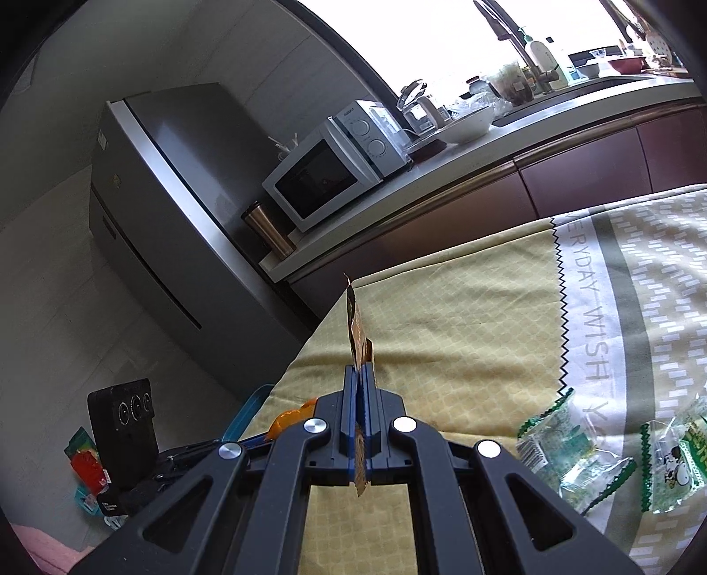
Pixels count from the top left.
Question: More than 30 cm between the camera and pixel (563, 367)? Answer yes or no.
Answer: no

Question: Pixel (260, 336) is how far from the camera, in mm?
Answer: 932 mm

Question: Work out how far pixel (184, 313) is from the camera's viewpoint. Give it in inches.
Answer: 41.2 in

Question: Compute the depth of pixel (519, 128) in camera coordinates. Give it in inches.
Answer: 14.3 in

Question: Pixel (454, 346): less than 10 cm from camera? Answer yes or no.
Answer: no

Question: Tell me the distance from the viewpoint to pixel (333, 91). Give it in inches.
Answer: 33.8 in

